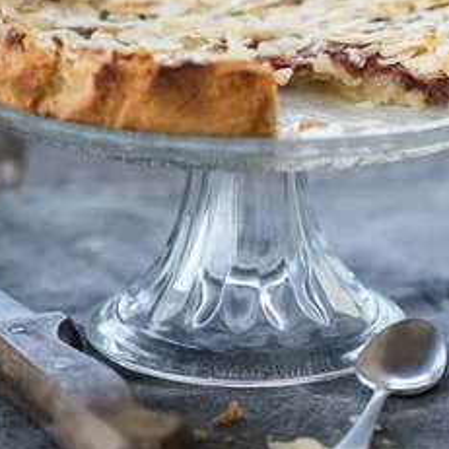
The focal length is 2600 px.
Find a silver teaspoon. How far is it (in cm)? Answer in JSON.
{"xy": [387, 376], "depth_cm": 100.7}
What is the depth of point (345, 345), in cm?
104.8
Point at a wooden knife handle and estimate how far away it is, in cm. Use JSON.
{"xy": [84, 407], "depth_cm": 92.0}
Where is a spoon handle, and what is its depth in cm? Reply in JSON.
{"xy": [354, 444], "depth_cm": 94.2}
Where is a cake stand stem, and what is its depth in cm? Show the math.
Location: (243, 290)
Endpoints: (92, 317), (395, 306)
Apparent size = √((395 − 92)² + (317 − 306)²) = 303 px
Physical size ≈ 12.5 cm
Depth = focal length × physical size ÷ apparent size = 2600 × 12.5 ÷ 303 = 107.3 cm
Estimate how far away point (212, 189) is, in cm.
108.1
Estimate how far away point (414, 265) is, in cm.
116.0
